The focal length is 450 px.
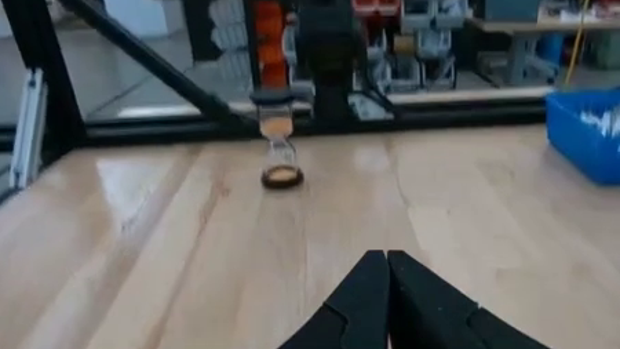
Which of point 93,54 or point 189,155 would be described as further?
point 93,54

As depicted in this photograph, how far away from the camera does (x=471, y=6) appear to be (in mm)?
2064

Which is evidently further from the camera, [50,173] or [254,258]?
[50,173]

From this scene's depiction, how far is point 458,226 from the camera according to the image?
0.39 m

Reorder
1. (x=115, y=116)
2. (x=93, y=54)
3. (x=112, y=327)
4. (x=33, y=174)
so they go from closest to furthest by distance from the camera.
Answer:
(x=112, y=327) → (x=33, y=174) → (x=115, y=116) → (x=93, y=54)

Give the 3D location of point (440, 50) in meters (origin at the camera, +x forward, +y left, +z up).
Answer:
(2.164, -0.634, 0.602)

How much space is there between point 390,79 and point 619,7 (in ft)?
3.85

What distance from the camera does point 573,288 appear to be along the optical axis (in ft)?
1.00

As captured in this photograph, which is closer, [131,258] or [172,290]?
[172,290]

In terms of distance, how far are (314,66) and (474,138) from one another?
22.7 cm

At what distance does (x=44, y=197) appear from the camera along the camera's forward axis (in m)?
0.50

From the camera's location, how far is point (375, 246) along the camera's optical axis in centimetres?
37.5

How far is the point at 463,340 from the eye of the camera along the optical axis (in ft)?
0.20

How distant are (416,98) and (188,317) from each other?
0.50 m

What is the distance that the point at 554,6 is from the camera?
2199 millimetres

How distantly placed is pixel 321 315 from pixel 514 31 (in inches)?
87.99

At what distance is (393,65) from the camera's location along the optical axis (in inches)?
91.16

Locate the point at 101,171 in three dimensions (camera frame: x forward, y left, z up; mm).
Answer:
(562, 253, 3)

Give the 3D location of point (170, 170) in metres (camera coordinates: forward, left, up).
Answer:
(0.548, 0.166, 0.005)

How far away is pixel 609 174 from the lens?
43.1 cm

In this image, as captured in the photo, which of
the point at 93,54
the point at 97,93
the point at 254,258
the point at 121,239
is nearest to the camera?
the point at 254,258

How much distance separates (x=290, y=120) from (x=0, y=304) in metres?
0.28

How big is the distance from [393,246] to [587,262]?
0.15 meters
